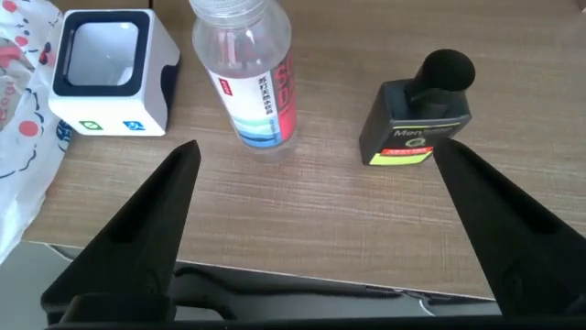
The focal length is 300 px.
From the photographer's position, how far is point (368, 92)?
0.337 metres

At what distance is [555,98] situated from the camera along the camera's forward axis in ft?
1.074

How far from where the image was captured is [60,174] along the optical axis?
310 mm

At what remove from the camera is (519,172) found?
300 millimetres

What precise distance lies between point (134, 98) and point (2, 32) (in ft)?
0.553

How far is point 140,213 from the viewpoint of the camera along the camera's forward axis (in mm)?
85

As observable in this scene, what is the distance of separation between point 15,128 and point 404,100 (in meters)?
0.337

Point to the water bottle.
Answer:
[244, 74]

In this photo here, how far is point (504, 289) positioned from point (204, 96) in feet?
1.058

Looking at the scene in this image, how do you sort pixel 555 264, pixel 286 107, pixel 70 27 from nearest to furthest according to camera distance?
pixel 555 264 → pixel 286 107 → pixel 70 27

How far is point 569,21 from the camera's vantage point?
14.26 inches

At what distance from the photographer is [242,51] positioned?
16.5cm

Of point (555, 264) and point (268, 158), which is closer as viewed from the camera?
point (555, 264)

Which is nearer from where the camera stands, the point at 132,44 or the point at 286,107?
the point at 286,107

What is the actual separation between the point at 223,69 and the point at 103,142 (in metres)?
0.231

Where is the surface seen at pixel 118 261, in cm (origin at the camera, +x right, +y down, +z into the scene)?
(-4.2, 2.3, 7.1)

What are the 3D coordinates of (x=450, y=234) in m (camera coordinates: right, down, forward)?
(0.150, 0.066, 0.282)

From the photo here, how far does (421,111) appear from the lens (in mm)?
207
